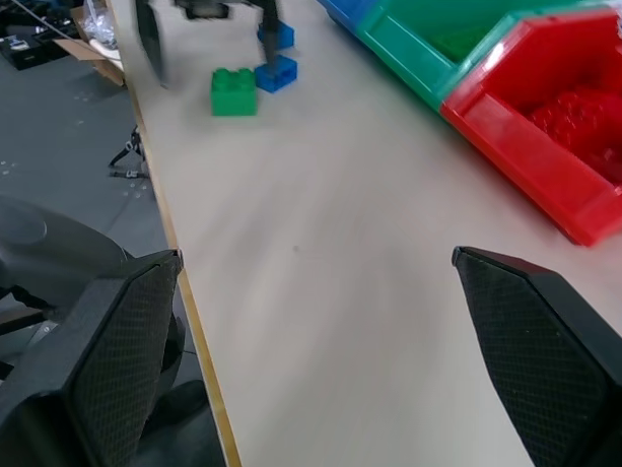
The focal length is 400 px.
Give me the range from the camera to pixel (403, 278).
Approximately 7.9 inches.

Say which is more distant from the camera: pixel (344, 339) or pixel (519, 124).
Pixel (519, 124).

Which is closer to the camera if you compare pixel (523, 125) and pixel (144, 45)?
Pixel (523, 125).

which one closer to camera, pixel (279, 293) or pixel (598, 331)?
Pixel (598, 331).

